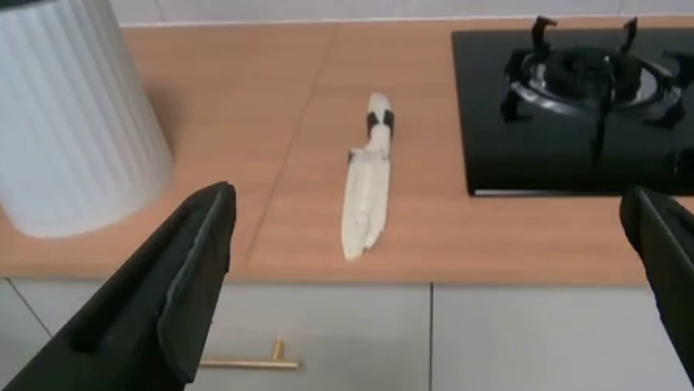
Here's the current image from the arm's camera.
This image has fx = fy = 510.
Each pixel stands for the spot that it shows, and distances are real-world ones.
**Kindly provide the distance between pixel (160, 16) and pixel (686, 190).**
87 centimetres.

**Kindly provide the distance between pixel (382, 121) and pixel (8, 152).**
33 centimetres.

**Kindly provide the distance between pixel (436, 319) and pixel (610, 80).**
36 centimetres.

**please estimate depth for pixel (382, 121)**
56 centimetres.

**distance from camera to pixel (8, 152)?**
42 centimetres.

**For this image, is the camera closer to pixel (610, 80) or not, when compared with pixel (686, 190)? (yes/no)**
No.

**Estimate how far from the lens pixel (160, 16) is.**
95 centimetres.

**Compute the depth of pixel (436, 319) in camera coordinates.**
46 centimetres.

